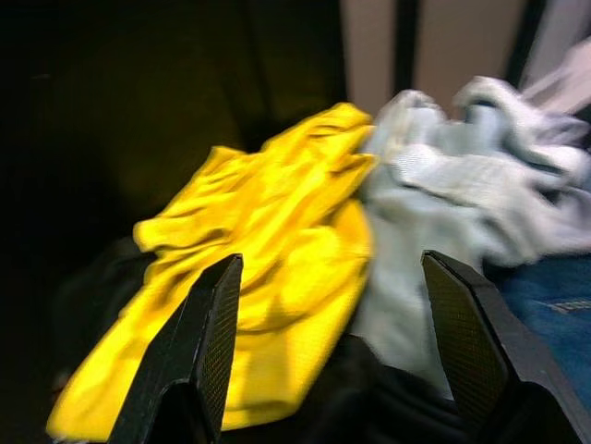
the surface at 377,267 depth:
7 inches
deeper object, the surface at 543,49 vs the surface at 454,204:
The surface at 543,49
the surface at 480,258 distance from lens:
6 inches
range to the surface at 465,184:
7 inches
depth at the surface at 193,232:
10 inches
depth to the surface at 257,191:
10 inches
